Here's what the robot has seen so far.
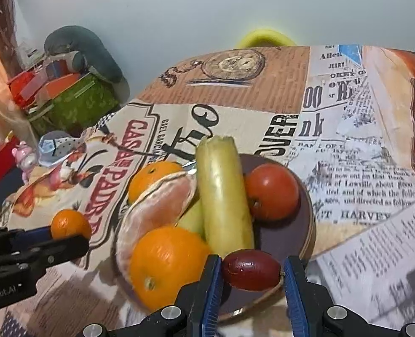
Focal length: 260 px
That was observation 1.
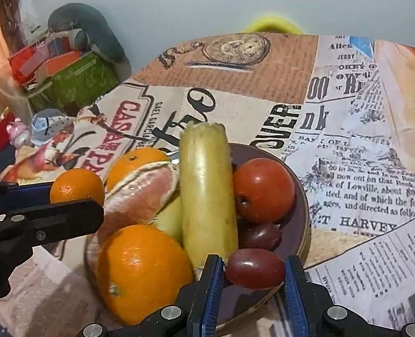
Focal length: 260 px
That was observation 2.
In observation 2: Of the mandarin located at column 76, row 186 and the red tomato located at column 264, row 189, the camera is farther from the red tomato.
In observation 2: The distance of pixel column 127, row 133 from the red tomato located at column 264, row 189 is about 28.5 centimetres.
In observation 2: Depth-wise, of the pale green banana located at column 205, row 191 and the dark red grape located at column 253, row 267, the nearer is the dark red grape.
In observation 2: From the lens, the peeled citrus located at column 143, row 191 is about 18.6 centimetres away.
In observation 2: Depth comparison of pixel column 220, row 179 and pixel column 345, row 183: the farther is pixel column 345, row 183.
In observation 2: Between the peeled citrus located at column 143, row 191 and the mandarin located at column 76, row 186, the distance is 6.2 centimetres.
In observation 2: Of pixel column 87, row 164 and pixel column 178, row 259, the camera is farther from pixel column 87, row 164.
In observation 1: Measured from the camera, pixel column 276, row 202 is 19.7 centimetres away.
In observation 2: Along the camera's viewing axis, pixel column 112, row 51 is 138.2 centimetres out.
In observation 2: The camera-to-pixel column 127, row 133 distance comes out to 39.3 centimetres.
